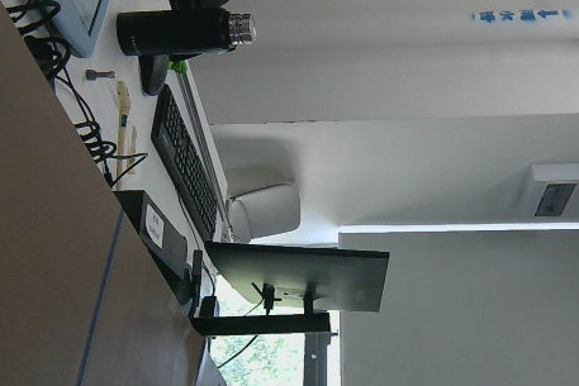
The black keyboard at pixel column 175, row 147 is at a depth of 1.227 m.
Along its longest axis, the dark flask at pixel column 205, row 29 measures 0.227 m.
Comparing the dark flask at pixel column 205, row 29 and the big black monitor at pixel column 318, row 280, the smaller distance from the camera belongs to the dark flask.
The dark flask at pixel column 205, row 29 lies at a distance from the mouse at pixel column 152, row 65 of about 0.163 m.
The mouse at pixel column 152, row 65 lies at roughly 1.086 m from the camera.
